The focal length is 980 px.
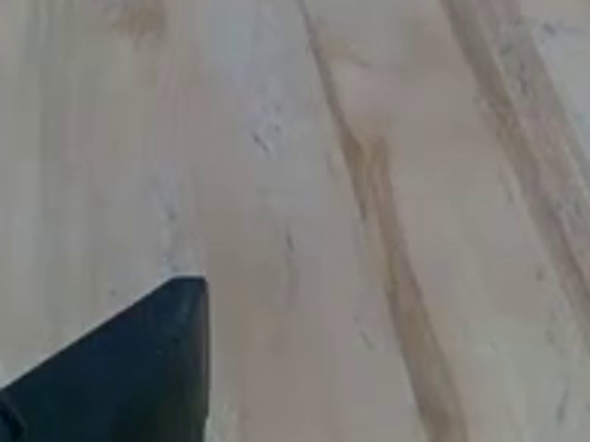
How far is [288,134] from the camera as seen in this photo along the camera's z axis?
31.0 cm

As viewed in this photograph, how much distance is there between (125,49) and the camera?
340 millimetres

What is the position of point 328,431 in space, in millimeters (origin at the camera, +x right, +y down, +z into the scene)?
(9, 53, 256)

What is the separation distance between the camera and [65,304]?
0.936 ft

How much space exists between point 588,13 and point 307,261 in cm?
13.2

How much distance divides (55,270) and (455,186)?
12.1 cm

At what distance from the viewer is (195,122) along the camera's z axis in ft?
1.042

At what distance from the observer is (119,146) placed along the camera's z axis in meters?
0.316

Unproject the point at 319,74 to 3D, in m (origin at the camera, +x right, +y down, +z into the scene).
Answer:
(0.008, -0.049, 0.324)

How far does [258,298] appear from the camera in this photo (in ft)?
0.917

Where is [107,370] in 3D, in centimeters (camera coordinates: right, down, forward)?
(-1.5, 1.2, 8.2)

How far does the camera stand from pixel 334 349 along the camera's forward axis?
269mm

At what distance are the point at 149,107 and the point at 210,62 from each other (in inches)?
1.05

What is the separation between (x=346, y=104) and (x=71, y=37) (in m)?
0.105

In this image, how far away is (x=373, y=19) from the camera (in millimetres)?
334

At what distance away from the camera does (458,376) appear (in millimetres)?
260
